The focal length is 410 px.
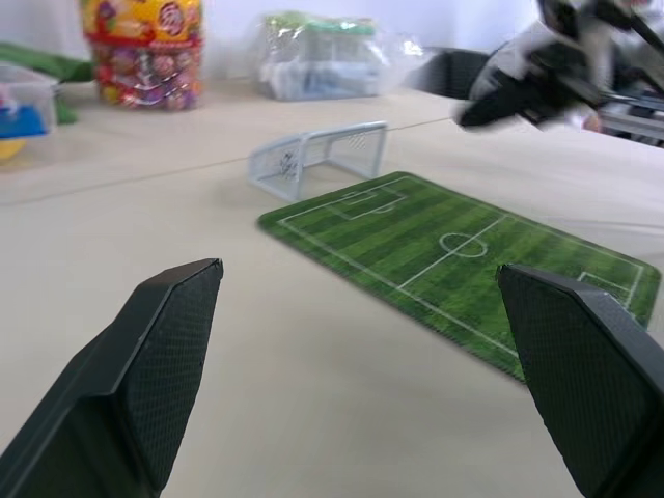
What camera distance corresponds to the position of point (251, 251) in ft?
0.831

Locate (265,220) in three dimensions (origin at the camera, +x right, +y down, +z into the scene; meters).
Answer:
(-0.045, -0.020, 0.279)

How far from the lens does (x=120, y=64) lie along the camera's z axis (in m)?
0.447

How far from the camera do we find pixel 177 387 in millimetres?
73

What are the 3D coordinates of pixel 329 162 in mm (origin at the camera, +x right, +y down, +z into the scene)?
(-3, -85, 393)

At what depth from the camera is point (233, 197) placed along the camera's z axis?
0.314m

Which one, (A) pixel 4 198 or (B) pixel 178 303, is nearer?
(B) pixel 178 303

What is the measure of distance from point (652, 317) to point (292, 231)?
0.734 feet

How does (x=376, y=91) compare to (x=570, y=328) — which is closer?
(x=570, y=328)

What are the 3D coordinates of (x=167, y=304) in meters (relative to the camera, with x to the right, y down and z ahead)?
(-0.028, 0.009, 0.070)

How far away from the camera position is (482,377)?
0.602 feet

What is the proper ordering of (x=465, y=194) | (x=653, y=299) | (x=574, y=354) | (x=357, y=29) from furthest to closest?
(x=357, y=29) > (x=465, y=194) > (x=653, y=299) > (x=574, y=354)

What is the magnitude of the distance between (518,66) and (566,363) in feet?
0.964

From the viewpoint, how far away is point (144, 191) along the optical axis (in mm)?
304

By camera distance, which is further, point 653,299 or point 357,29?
point 357,29

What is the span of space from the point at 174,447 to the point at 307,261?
0.180 meters

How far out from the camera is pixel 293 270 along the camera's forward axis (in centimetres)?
24.1

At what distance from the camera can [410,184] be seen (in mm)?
372

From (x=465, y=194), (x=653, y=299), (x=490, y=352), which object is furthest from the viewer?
(x=465, y=194)

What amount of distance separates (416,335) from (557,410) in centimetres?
13.0

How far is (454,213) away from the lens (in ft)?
1.083

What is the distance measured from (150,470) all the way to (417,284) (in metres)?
0.191

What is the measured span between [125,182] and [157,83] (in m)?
0.211
